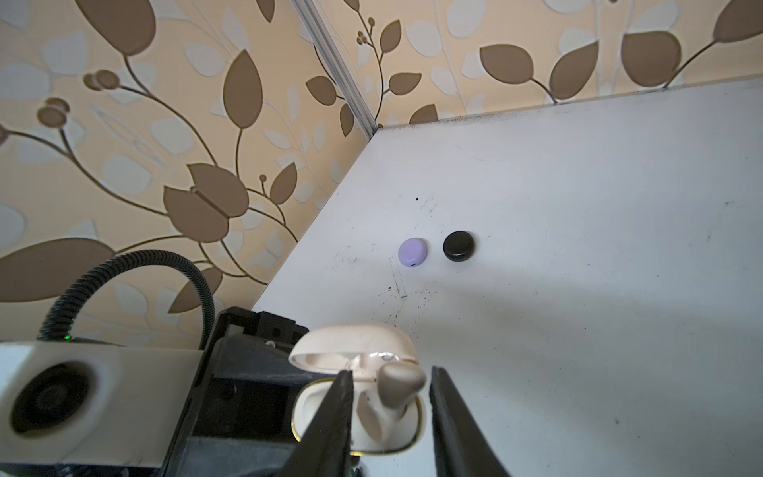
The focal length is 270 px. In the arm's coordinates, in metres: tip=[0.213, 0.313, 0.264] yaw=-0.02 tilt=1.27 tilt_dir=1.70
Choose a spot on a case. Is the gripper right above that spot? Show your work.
Case: at (413, 426)
Where the gripper would land: (398, 390)
Offset right in the picture ≈ 0.000 m
Offset up in the picture ≈ -0.009 m
Picture right, in the arm's axes = (cos(yaw), sin(yaw)) = (cos(-0.02), sin(-0.02)) = (1.000, -0.020)
Picture up, in the arm's axes = (-sin(yaw), cos(yaw)) = (0.020, 1.000)
Move = offset right · picture right + offset up · picture up = 0.000 · (1.000, -0.020) + (-0.009) · (0.020, 1.000) = (0.000, -0.009) m
New position = tip + move = (0.213, 0.313) + (0.000, -0.009) = (0.213, 0.304) m
Length of the move = √(0.000² + (-0.009)²) = 0.009 m
Lined up (within 0.02 m)? 0.009 < 0.02, so yes
